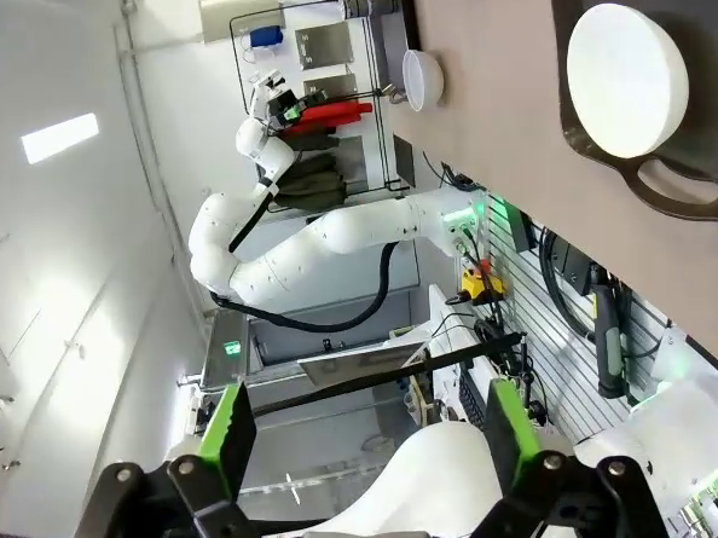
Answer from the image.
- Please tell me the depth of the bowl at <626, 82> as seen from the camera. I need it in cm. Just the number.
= 24
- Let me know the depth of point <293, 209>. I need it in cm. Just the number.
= 424
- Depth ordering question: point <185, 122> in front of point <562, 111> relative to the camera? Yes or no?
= no
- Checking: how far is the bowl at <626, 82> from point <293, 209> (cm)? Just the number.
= 410
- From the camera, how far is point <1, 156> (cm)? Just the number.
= 165
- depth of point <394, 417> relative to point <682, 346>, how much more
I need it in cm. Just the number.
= 360
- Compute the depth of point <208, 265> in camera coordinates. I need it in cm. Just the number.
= 104
